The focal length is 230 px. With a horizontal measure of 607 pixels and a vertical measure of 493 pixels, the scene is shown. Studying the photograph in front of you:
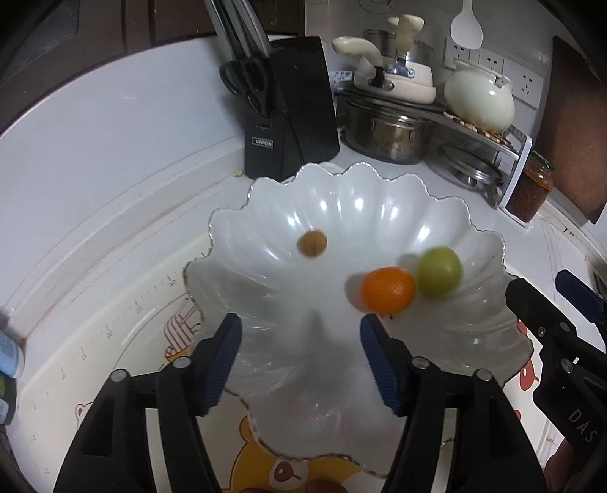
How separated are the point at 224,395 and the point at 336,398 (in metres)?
0.09

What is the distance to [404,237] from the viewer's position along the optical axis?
0.820ft

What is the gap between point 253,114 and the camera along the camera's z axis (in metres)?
0.29

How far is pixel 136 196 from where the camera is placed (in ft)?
0.86

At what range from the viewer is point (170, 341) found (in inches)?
7.19

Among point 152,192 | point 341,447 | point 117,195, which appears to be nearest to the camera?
point 341,447

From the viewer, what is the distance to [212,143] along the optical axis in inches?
12.92

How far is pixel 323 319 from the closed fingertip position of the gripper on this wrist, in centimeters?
6.9

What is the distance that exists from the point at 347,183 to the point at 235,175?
8.34 inches

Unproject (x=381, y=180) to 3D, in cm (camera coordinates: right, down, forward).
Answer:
(9.4, -9.0, 24.9)

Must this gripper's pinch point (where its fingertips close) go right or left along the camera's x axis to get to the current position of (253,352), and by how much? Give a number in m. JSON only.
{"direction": "left", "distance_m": 0.034}

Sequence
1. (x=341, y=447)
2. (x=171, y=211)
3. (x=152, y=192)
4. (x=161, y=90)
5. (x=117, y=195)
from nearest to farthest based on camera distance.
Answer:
1. (x=341, y=447)
2. (x=161, y=90)
3. (x=117, y=195)
4. (x=152, y=192)
5. (x=171, y=211)

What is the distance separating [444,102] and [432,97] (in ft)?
0.17

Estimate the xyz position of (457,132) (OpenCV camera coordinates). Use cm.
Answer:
(38.9, -30.9, 41.9)

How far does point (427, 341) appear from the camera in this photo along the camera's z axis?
0.17 m

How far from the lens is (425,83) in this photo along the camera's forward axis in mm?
300

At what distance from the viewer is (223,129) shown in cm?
32.8

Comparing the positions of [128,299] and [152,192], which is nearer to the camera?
[128,299]

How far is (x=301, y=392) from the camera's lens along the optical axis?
0.14m

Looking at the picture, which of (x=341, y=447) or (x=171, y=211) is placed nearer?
(x=341, y=447)

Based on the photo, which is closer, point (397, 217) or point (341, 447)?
point (341, 447)

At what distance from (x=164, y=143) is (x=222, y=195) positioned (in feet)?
0.41

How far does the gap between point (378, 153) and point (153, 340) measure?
47.4 centimetres

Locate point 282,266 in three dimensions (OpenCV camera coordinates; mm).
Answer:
(-18, 9, 229)

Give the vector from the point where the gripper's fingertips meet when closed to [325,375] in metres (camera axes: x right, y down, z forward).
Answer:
(0.019, 0.055, 0.031)

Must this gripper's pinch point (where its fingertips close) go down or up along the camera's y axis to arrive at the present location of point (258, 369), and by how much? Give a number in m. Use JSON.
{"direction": "down", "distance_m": 0.041}

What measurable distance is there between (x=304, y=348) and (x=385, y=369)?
106 mm
